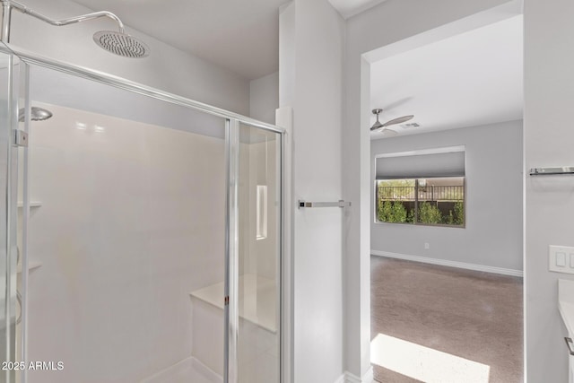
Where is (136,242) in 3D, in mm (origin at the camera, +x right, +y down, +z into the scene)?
(-983, 335, 1747)

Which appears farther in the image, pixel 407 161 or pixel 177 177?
pixel 407 161

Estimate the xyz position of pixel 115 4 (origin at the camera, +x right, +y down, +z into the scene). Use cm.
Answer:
(-112, -122, 175)

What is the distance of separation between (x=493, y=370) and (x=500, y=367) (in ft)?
0.32

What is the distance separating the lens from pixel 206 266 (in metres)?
2.05

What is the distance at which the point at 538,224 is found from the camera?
1.28 meters

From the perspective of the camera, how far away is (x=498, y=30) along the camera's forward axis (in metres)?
2.12

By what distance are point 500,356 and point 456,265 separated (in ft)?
10.5

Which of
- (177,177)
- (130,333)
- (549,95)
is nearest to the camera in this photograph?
(549,95)

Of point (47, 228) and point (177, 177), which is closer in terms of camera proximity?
point (47, 228)

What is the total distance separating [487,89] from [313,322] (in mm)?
3488

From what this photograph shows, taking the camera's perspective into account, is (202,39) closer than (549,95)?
No

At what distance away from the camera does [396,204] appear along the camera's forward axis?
6168 millimetres

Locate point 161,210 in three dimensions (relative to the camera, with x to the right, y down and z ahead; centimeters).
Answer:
(-89, 13, 190)

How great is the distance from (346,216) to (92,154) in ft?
5.52

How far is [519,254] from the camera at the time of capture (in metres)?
4.50

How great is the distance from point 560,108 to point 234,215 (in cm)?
162

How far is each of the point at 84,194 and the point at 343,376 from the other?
2075 mm

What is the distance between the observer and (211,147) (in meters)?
1.84

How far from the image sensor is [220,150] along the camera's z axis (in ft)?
5.05

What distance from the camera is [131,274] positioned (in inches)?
64.6

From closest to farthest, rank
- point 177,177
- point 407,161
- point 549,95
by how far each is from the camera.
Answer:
point 549,95 < point 177,177 < point 407,161

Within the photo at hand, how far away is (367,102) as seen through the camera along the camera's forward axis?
2002 millimetres
